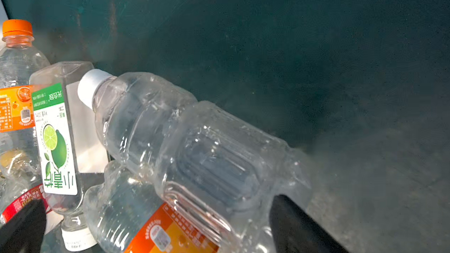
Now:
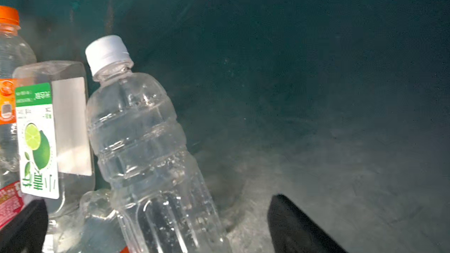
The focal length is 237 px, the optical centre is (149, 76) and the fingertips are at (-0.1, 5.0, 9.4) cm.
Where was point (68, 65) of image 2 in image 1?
[78, 66]
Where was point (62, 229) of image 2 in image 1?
[87, 224]
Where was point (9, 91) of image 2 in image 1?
[27, 97]
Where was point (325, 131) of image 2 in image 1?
[340, 93]
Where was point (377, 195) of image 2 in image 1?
[409, 155]
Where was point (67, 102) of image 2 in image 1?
[79, 101]
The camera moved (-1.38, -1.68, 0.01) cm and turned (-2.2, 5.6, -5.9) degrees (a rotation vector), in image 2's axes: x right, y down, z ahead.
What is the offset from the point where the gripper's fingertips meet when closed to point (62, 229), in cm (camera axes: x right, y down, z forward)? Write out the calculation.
In image 1: (87, 224)
Lens distortion: small
Without the rotation = (87, 224) rotated by (2.2, -5.6, 5.9) degrees = (48, 208)
Shift in y = 208 - 229 = -21 px
Pixels from centre = 208 - 76 = 132 px
Depth = (focal length * move down - pixels from centre * move ahead) / shift = (237 * (-1.68) - 132 * 0.01) / (-21) = (-398.16 - 1.32) / (-21) = -399.48 / (-21) = 19.0 cm
Right of the camera ~ -7.0 cm
Down from the camera ~ 11.6 cm
Offset = (right, down, depth) - fingertips = (-7.0, 11.6, 19.0) - (-0.1, 5.0, 9.4) = (-6.9, 6.6, 9.6) cm
Between the fingers? no
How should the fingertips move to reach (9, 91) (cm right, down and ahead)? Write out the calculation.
In image 1: (27, 97)
Lens distortion: small
Without the rotation = (27, 97) rotated by (2.2, -5.6, 5.9) degrees = (-5, 74)
Shift in y = 74 - 91 = -17 px
Pixels from centre = 74 - 76 = -2 px
Depth = (focal length * move down - pixels from centre * move ahead) / shift = (237 * (-1.68) - (-2) * 0.01) / (-17) = (-398.16 - (-0.02)) / (-17) = -398.14 / (-17) = 23.4 cm
Right of the camera = (x - centre x) * depth / focal length = (9 - 149) * 23.4 / 237 = -13.8 cm
Down from the camera = (y - centre y) * depth / focal length = (91 - 76) * 23.4 / 237 = 1.5 cm
Offset = (right, down, depth) - fingertips = (-13.8, 1.5, 23.4) - (-0.1, 5.0, 9.4) = (-13.7, -3.5, 14.0) cm
Between the fingers? no
